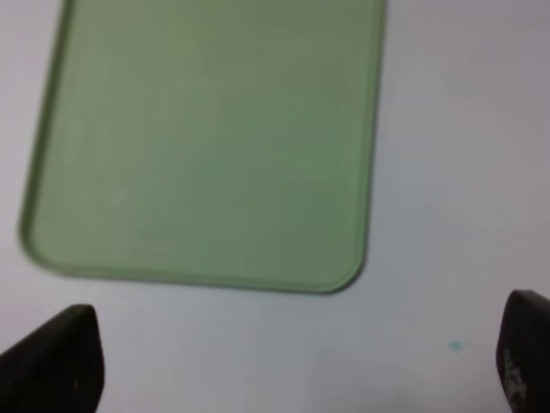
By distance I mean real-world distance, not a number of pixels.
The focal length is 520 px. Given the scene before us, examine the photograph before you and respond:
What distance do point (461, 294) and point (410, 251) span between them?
5.0 centimetres

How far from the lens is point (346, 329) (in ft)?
1.32

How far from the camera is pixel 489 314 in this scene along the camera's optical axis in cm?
40.6

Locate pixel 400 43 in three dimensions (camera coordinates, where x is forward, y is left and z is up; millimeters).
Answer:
(443, -107, 135)

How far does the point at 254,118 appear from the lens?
1.406 feet

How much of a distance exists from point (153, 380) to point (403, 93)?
0.989 feet

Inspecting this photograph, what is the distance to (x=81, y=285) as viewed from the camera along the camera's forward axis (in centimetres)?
40.6

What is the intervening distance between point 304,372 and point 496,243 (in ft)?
0.59

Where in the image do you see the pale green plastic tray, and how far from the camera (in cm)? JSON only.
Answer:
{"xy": [206, 137], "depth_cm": 42.5}

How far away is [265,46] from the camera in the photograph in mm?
440

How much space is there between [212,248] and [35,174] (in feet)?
0.50

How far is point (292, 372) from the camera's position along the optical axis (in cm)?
39.6

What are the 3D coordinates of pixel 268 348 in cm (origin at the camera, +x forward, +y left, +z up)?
(39.9, 0.4, -11.0)

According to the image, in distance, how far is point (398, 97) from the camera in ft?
1.43

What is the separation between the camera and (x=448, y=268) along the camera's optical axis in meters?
0.41
